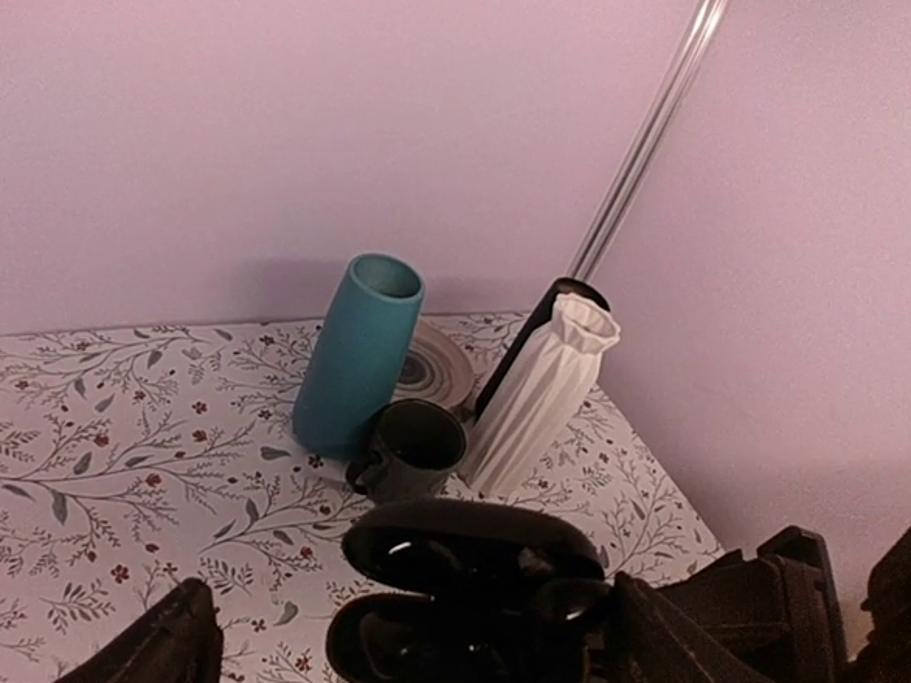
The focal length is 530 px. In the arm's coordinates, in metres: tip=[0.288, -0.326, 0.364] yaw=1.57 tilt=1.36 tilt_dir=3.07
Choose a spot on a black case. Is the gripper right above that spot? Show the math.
Black case: pixel (463, 607)
Spot straight below the gripper: (410, 615)
Gap right in the picture ≈ 0.010 m
Gap up in the picture ≈ 0.001 m
Picture right, in the arm's axes = (cos(yaw), sin(yaw)) = (cos(1.57), sin(1.57)) = (0.001, 1.000)
Picture up, in the arm's axes = (-sin(yaw), cos(yaw)) = (-1.000, 0.001)
Move = gap right · picture right + gap up · picture up = 0.010 · (0.001, 1.000) + 0.001 · (-1.000, 0.001) = (-0.001, 0.010) m
Goal = tip + move = (0.288, -0.326) + (-0.001, 0.010) = (0.287, -0.316) m
Distance to move = √((-0.001)² + 0.010²) = 0.010 m
Lined up (within 0.02 m)? 0.010 < 0.02, so yes
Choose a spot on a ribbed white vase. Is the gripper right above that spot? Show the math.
Ribbed white vase: pixel (548, 388)
Spot straight below the gripper: (410, 615)
Gap right in the picture ≈ 0.196 m
Gap up in the picture ≈ 0.310 m
Picture right, in the arm's axes = (cos(yaw), sin(yaw)) = (cos(1.57), sin(1.57)) = (0.001, 1.000)
Picture up, in the arm's axes = (-sin(yaw), cos(yaw)) = (-1.000, 0.001)
Move = gap right · picture right + gap up · picture up = 0.196 · (0.001, 1.000) + 0.310 · (-1.000, 0.001) = (-0.310, 0.196) m
Goal = tip + move = (0.288, -0.326) + (-0.310, 0.196) = (-0.022, -0.130) m
Distance to move = √((-0.310)² + 0.196²) = 0.367 m
Lined up (within 0.02 m)? 0.367 ≥ 0.02, so no
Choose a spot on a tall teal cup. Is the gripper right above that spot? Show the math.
Tall teal cup: pixel (357, 356)
Spot straight below the gripper: (410, 615)
Gap right in the picture ≈ 0.021 m (measured parallel to the ground, though from here the point appears left of the landing spot)
Gap up in the picture ≈ 0.319 m
Picture right, in the arm's axes = (cos(yaw), sin(yaw)) = (cos(1.57), sin(1.57)) = (0.001, 1.000)
Picture up, in the arm's axes = (-sin(yaw), cos(yaw)) = (-1.000, 0.001)
Move = gap right · picture right + gap up · picture up = 0.021 · (0.001, 1.000) + 0.319 · (-1.000, 0.001) = (-0.319, 0.021) m
Goal = tip + move = (0.288, -0.326) + (-0.319, 0.021) = (-0.031, -0.305) m
Distance to move = √((-0.319)² + 0.021²) = 0.320 m
Lined up (within 0.02 m)? 0.320 ≥ 0.02, so no
